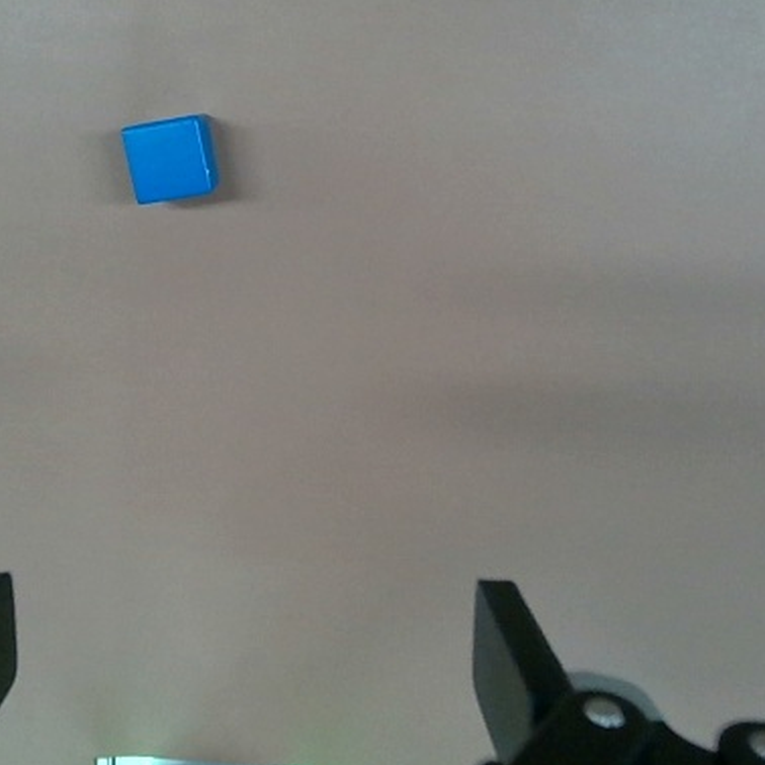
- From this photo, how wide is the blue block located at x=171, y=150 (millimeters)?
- About 52 millimeters
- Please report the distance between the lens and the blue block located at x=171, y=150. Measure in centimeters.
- About 49.1 centimeters
